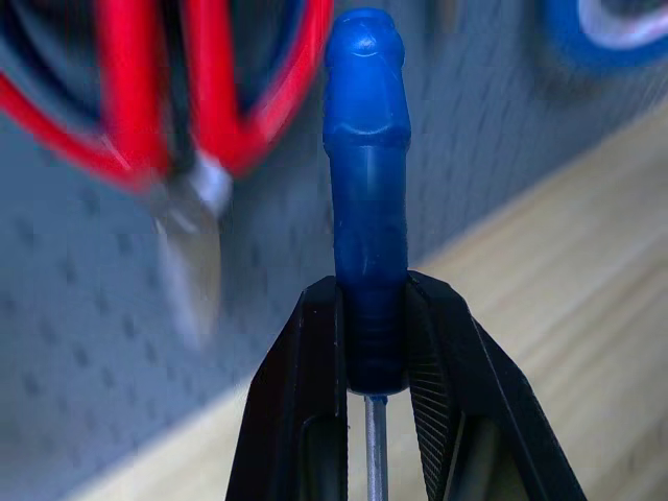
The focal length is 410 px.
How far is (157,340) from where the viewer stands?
0.728ft

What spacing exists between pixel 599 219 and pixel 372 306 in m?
0.332

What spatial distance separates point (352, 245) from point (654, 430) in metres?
0.268

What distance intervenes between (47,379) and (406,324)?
0.646 ft

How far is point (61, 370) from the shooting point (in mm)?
201

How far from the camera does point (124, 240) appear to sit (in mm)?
173

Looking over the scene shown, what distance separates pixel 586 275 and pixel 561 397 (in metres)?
0.102

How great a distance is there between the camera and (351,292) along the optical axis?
8.9 centimetres

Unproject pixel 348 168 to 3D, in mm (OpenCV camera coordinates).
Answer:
(3, -18, 88)

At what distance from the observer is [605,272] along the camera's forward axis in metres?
0.309

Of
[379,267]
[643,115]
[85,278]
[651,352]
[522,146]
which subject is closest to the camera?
[379,267]

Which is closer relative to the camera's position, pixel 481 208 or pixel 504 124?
pixel 504 124

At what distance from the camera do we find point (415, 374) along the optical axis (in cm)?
8.1

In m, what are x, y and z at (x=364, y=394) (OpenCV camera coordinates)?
(0.007, 0.032, 0.091)

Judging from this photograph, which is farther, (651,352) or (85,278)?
(651,352)

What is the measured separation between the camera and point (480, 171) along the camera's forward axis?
1.033 feet

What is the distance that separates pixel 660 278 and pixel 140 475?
386mm

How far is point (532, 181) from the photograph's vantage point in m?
0.363

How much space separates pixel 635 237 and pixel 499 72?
0.606 ft

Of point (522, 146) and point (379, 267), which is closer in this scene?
point (379, 267)

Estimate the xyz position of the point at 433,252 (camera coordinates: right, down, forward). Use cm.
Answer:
(8.4, 0.0, 33.8)

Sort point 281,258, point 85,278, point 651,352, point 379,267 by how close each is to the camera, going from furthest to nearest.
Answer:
point 651,352 > point 281,258 > point 85,278 > point 379,267

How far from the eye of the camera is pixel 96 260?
0.174 metres
